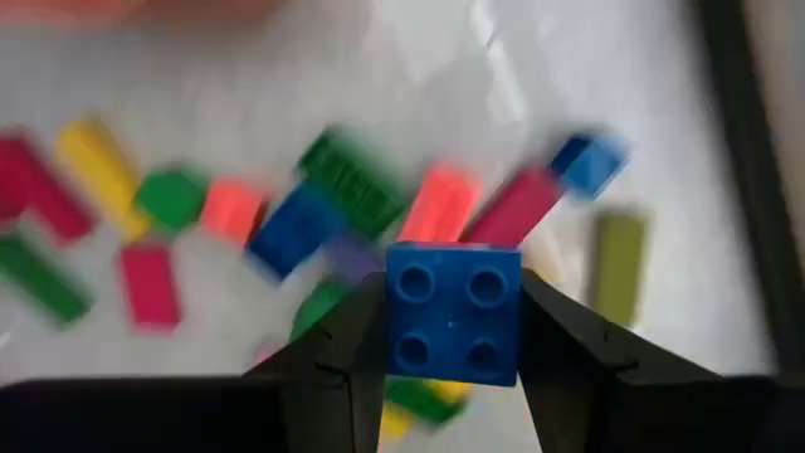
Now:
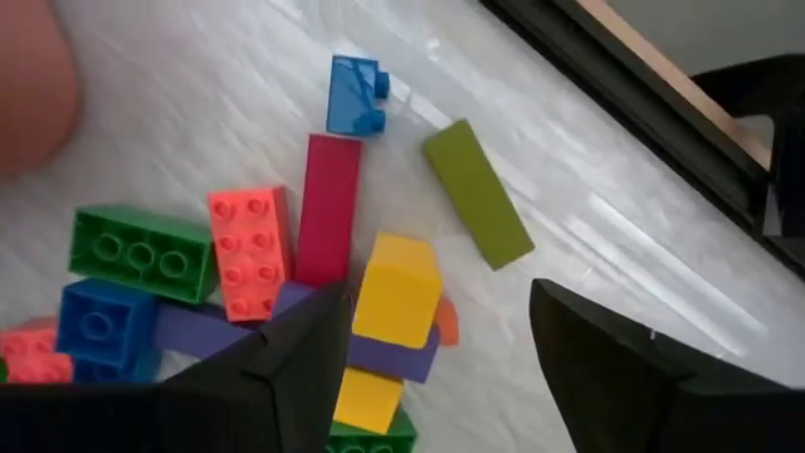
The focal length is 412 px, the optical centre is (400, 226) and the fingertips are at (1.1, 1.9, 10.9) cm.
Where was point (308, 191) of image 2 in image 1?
[504, 204]
